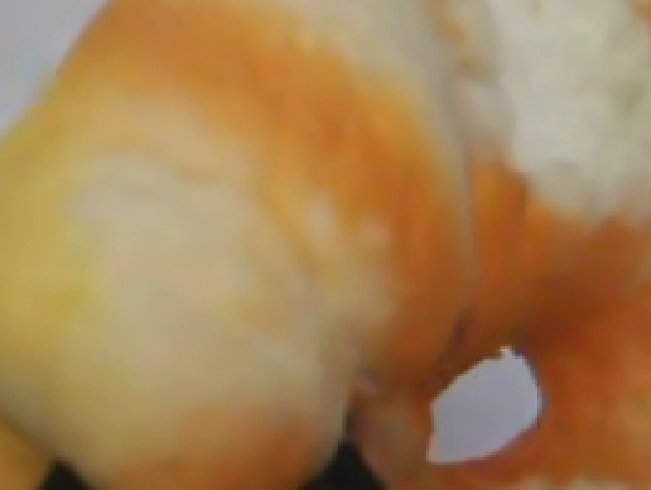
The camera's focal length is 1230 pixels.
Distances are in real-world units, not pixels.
A straight line from the point at (117, 370) to the point at (215, 423) would be one centimetre long.
The estimated depth of the point at (117, 370) from the camera is ten centimetres.
Measured from the camera, the point at (215, 423) is ten centimetres away.
The distance between the camera and the point at (142, 238) comes out to ten centimetres.
The camera is separated from the point at (84, 291) by ten centimetres.
